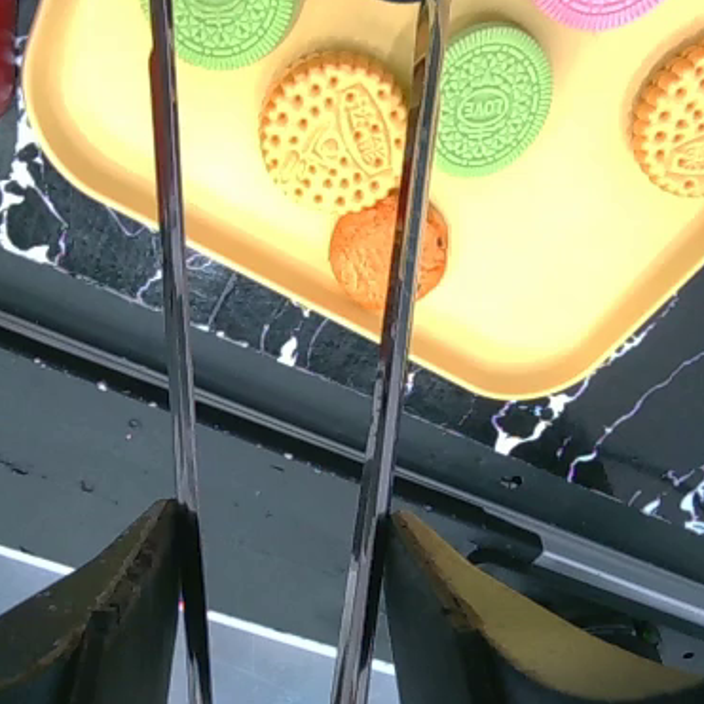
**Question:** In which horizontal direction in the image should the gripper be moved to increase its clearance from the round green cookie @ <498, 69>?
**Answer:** left

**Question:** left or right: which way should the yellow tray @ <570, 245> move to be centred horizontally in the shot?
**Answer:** left

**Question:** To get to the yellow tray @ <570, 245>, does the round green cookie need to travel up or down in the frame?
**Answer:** down

